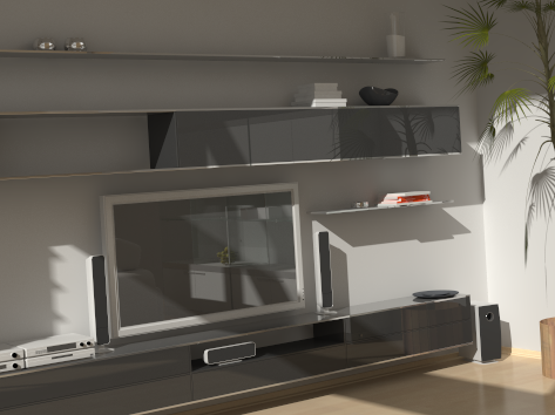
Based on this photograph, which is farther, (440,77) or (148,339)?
(440,77)

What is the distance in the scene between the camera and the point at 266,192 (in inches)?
233

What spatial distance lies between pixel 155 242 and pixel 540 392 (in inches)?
89.6

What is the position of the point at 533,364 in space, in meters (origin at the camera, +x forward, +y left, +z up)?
(6.53, -1.61, -0.99)

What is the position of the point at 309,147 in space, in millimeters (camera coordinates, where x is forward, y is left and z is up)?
(5819, -178, 339)

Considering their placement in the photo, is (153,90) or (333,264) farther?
(333,264)

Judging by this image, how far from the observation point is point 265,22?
6.02 meters

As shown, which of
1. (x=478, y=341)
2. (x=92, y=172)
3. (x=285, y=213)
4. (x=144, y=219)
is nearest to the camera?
(x=92, y=172)

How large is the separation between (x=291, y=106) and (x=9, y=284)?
195cm

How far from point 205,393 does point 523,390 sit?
179cm

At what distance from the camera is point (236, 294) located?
5792 millimetres

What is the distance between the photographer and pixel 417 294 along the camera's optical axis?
6612 millimetres

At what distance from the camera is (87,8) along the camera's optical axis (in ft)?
17.7

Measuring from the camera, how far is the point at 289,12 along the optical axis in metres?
6.11

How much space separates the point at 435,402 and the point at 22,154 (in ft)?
8.36

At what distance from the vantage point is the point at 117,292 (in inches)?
212

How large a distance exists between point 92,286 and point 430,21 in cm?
292

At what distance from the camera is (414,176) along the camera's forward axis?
6672 mm

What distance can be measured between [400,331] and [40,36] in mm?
2673

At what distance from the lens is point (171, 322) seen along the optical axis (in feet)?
18.2

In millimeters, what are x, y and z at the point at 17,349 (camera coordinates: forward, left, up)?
(4913, 1206, -659)

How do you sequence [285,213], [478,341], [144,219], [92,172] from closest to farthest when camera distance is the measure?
[92,172], [144,219], [285,213], [478,341]
